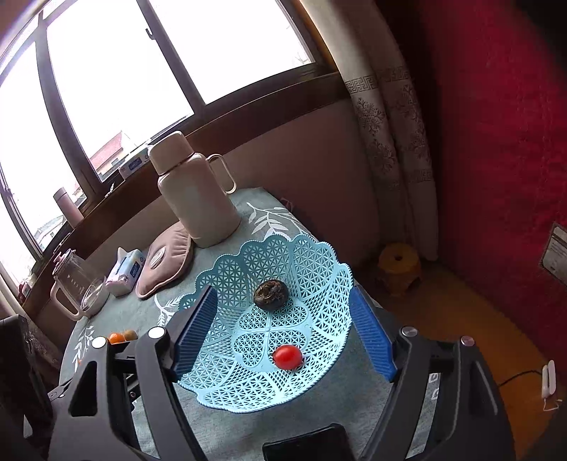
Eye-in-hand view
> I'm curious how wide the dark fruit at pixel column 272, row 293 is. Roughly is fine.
Just about 4 centimetres.
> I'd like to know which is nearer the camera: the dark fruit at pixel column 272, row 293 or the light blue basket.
The nearer one is the light blue basket.
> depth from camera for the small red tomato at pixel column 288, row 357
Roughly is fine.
18 centimetres, roughly.
